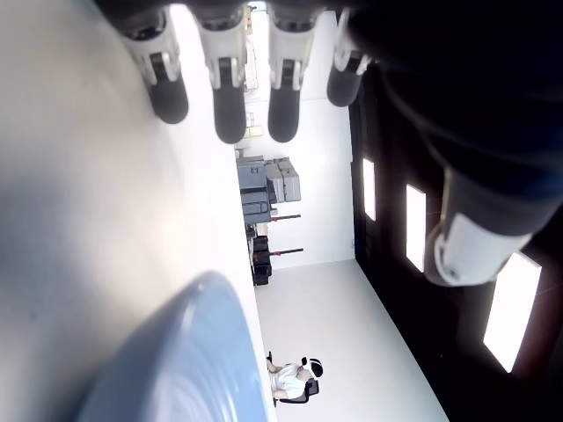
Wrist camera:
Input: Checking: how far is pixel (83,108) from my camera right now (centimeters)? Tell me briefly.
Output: The distance between the lens and pixel (83,108) is 6.6cm.
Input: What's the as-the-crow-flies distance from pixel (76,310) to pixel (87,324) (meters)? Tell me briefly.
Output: The estimated distance from pixel (87,324) to pixel (76,310) is 0.005m.
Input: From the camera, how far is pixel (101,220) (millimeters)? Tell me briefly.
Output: The camera sees pixel (101,220) at a depth of 75mm.
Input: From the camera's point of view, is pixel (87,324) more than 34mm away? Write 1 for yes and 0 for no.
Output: 1
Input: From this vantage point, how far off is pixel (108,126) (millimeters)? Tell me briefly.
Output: From where the picture was taken, pixel (108,126) is about 80mm away.
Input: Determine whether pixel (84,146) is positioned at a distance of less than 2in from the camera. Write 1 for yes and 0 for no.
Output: 0
